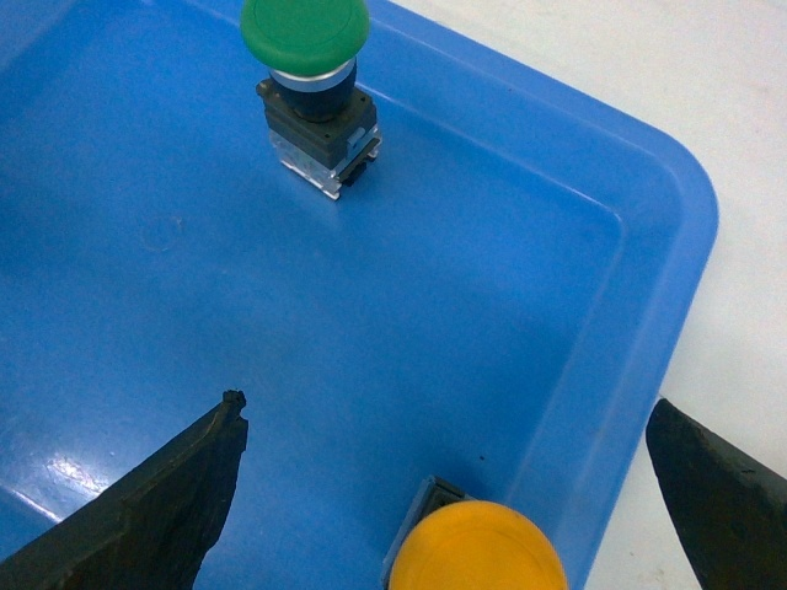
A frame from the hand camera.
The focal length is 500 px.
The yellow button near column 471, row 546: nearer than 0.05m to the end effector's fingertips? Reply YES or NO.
YES.
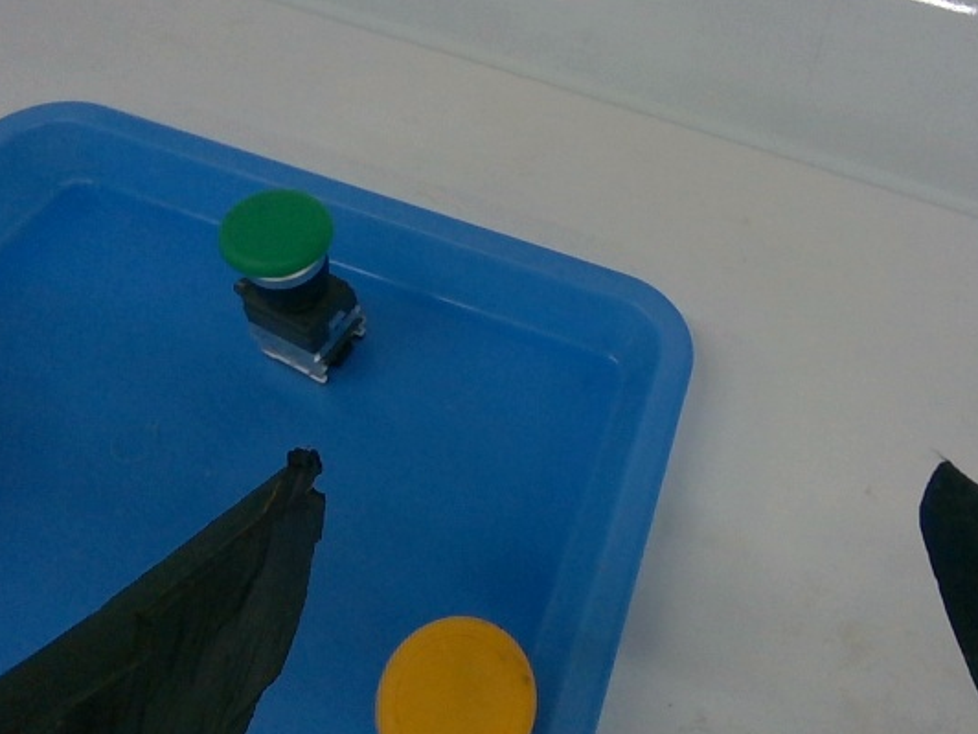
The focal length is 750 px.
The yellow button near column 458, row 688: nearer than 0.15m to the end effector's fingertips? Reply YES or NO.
YES.
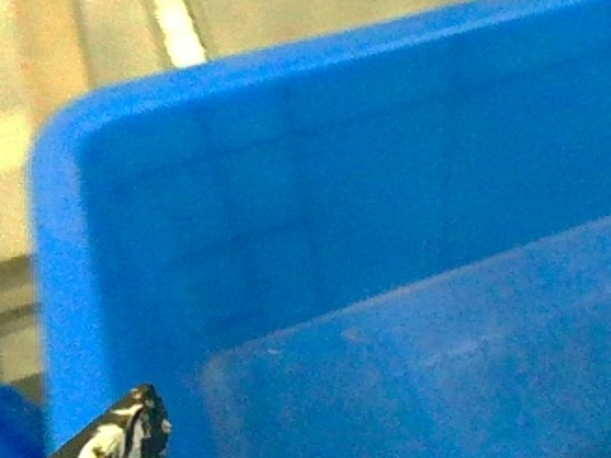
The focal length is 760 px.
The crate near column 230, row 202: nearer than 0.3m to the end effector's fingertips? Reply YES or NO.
YES.
